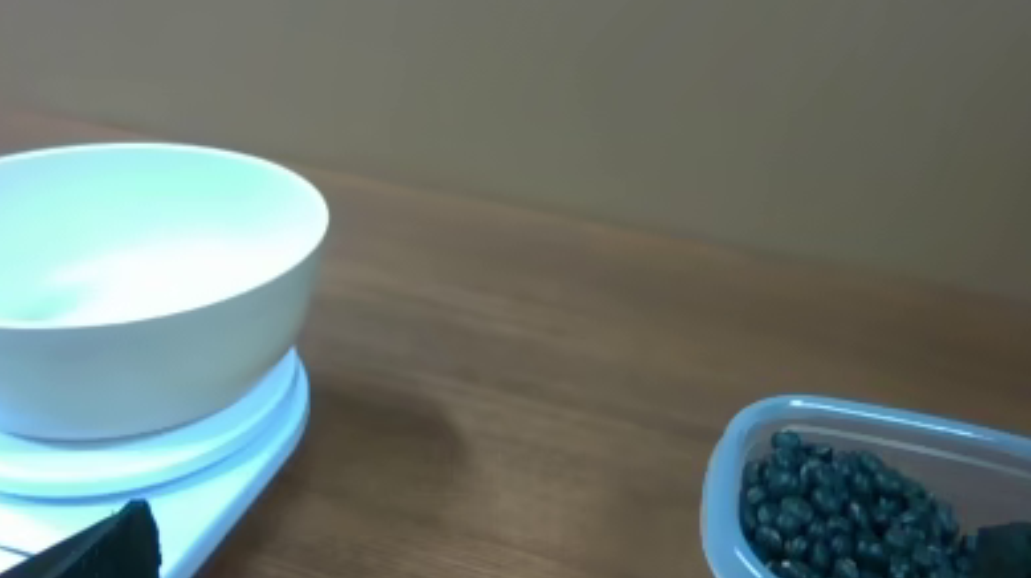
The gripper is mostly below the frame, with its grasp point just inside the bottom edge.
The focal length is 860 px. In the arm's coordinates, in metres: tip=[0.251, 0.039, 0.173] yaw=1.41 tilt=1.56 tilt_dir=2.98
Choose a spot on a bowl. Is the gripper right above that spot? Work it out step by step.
Bowl: at (88, 282)
Where the gripper would land: below the picture
Offset right in the picture ≈ -0.214 m
Offset up in the picture ≈ 0.278 m
Picture right, in the arm's axes = (cos(yaw), sin(yaw)) = (cos(1.41), sin(1.41)) = (0.160, 0.987)
Picture up, in the arm's axes = (-sin(yaw), cos(yaw)) = (-0.987, 0.160)
Move = offset right × picture right + offset up × picture up = -0.214 × (0.160, 0.987) + 0.278 × (-0.987, 0.160) = (-0.309, -0.167) m
Target = tip + move = (0.251, 0.039) + (-0.309, -0.167) = (-0.058, -0.128) m
Length of the move = √((-0.309)² + (-0.167)²) = 0.351 m
Lined up (within 0.02 m)? 0.351 ≥ 0.02, so no
